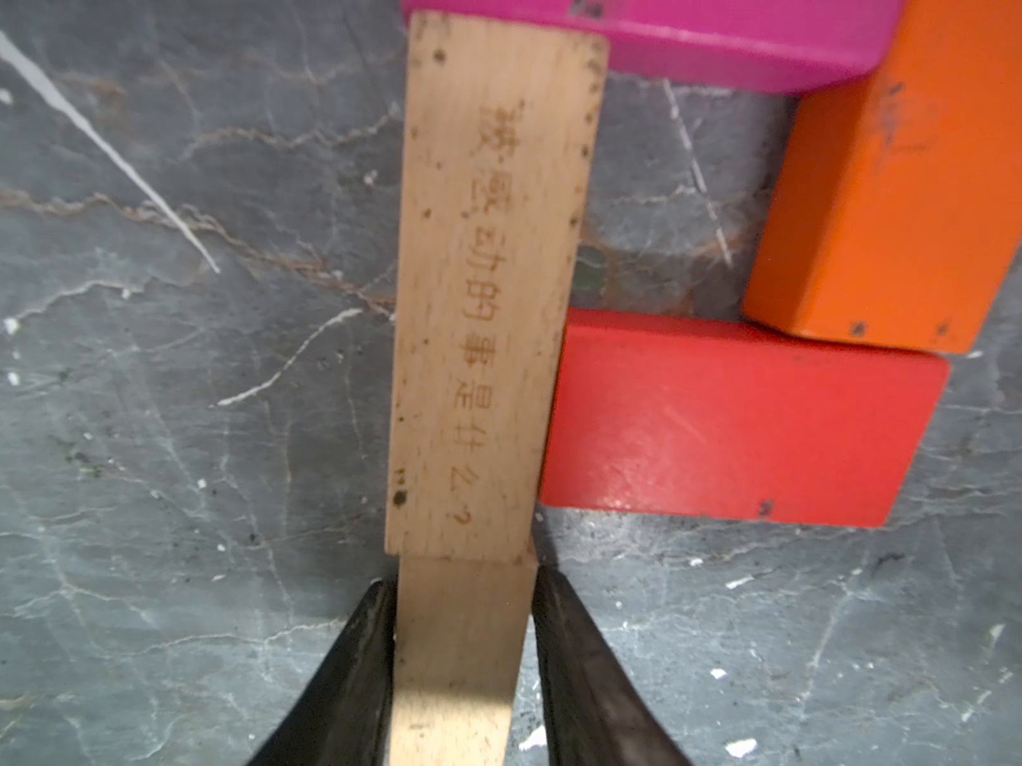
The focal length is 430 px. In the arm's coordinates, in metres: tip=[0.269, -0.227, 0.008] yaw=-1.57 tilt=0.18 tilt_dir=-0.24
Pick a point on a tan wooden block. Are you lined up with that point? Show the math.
Tan wooden block: at (462, 655)
Spot straight below the gripper: (466, 608)
Gap right in the image ≈ -0.002 m
Gap up in the image ≈ 0.003 m
Image right, in the arm's axes = (cos(yaw), sin(yaw)) = (cos(-1.57), sin(-1.57)) = (0.001, -1.000)
Image up, in the arm's axes = (-sin(yaw), cos(yaw)) = (1.000, 0.001)
Move = gap right × image right + gap up × image up = -0.002 × (0.001, -1.000) + 0.003 × (1.000, 0.001) = (0.003, 0.002) m
New position = tip + move = (0.269, -0.227) + (0.003, 0.002) = (0.272, -0.225) m
Distance to move = √(0.003² + 0.002²) = 0.004 m
Lined up (within 0.02 m)? 0.004 < 0.02, so yes
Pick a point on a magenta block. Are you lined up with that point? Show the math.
Magenta block: at (683, 39)
Spot straight below the gripper: (466, 608)
Gap right in the image ≈ 0.025 m
Gap up in the image ≈ 0.096 m
Image right, in the arm's axes = (cos(yaw), sin(yaw)) = (cos(-1.57), sin(-1.57)) = (0.001, -1.000)
Image up, in the arm's axes = (-sin(yaw), cos(yaw)) = (1.000, 0.001)
Move = gap right × image right + gap up × image up = 0.025 × (0.001, -1.000) + 0.096 × (1.000, 0.001) = (0.096, -0.025) m
New position = tip + move = (0.269, -0.227) + (0.096, -0.025) = (0.365, -0.252) m
Distance to move = √(0.096² + (-0.025)²) = 0.099 m
Lined up (within 0.02 m)? 0.099 ≥ 0.02, so no
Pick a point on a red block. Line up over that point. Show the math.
Red block: at (731, 419)
Spot straight below the gripper: (466, 608)
Gap right in the image ≈ 0.040 m
Gap up in the image ≈ 0.049 m
Image right, in the arm's axes = (cos(yaw), sin(yaw)) = (cos(-1.57), sin(-1.57)) = (0.001, -1.000)
Image up, in the arm's axes = (-sin(yaw), cos(yaw)) = (1.000, 0.001)
Move = gap right × image right + gap up × image up = 0.040 × (0.001, -1.000) + 0.049 × (1.000, 0.001) = (0.049, -0.040) m
New position = tip + move = (0.269, -0.227) + (0.049, -0.040) = (0.318, -0.267) m
Distance to move = √(0.049² + (-0.040)²) = 0.063 m
Lined up before the move (within 0.02 m)? 0.063 ≥ 0.02, so no
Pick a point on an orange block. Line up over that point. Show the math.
Orange block: at (916, 180)
Spot straight below the gripper: (466, 608)
Gap right in the image ≈ 0.058 m
Gap up in the image ≈ 0.081 m
Image right, in the arm's axes = (cos(yaw), sin(yaw)) = (cos(-1.57), sin(-1.57)) = (0.001, -1.000)
Image up, in the arm's axes = (-sin(yaw), cos(yaw)) = (1.000, 0.001)
Move = gap right × image right + gap up × image up = 0.058 × (0.001, -1.000) + 0.081 × (1.000, 0.001) = (0.081, -0.058) m
New position = tip + move = (0.269, -0.227) + (0.081, -0.058) = (0.350, -0.285) m
Distance to move = √(0.081² + (-0.058)²) = 0.100 m
Lined up before the move (within 0.02 m)? 0.100 ≥ 0.02, so no
